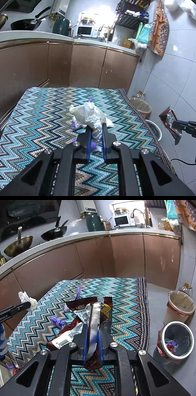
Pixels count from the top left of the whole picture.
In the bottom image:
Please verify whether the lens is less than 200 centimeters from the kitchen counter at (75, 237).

Yes.

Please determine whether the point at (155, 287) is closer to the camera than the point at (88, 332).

No.

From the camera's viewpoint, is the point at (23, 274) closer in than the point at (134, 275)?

Yes.

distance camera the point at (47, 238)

Approx. 73.6 centimeters.

